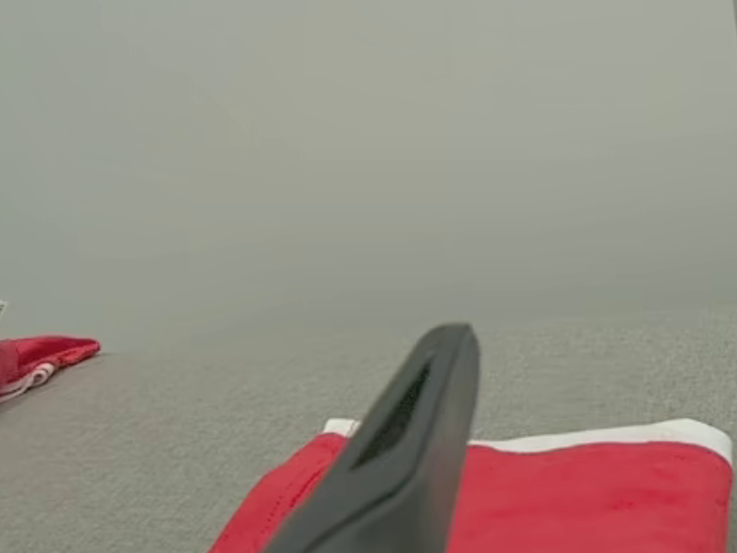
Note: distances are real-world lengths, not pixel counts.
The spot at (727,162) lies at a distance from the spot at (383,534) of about 65.0 cm.
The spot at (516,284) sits 79.7 cm from the camera.
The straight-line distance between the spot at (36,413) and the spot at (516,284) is 39.4 cm.
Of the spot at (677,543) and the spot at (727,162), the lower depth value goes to the spot at (677,543).
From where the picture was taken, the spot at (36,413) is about 56.3 cm away.
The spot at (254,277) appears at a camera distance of 92.9 cm.
